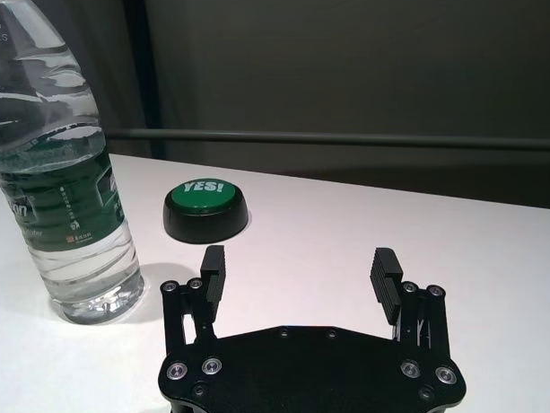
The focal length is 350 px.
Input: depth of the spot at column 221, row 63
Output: Depth: 84.6 centimetres.
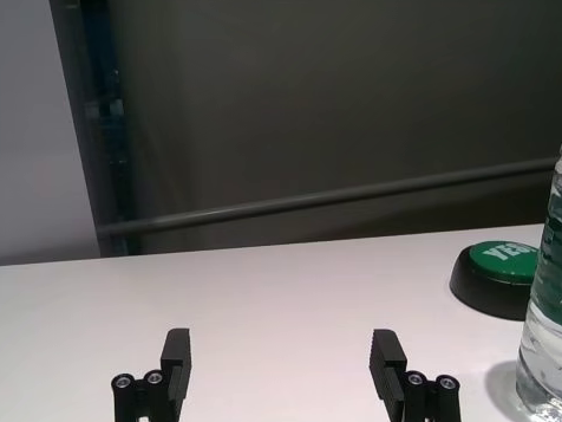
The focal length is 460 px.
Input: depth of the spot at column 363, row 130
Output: Depth: 93.5 centimetres.
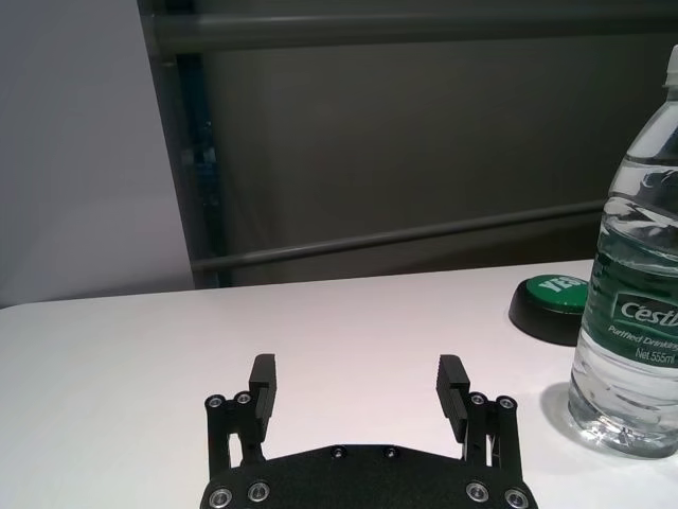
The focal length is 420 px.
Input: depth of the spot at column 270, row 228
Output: Depth: 89.4 centimetres.
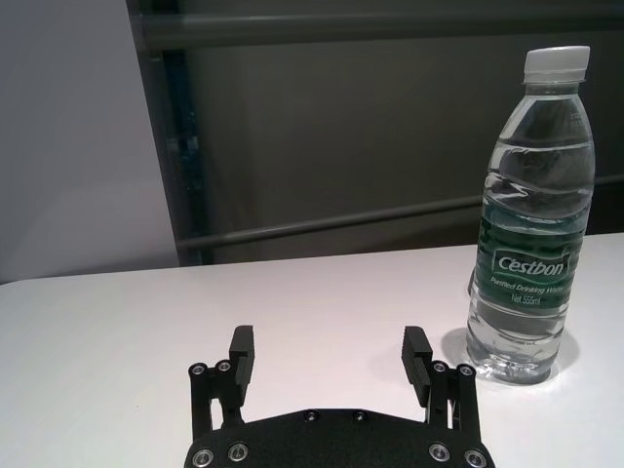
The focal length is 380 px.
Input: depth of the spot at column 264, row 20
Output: Depth: 58.6 centimetres.
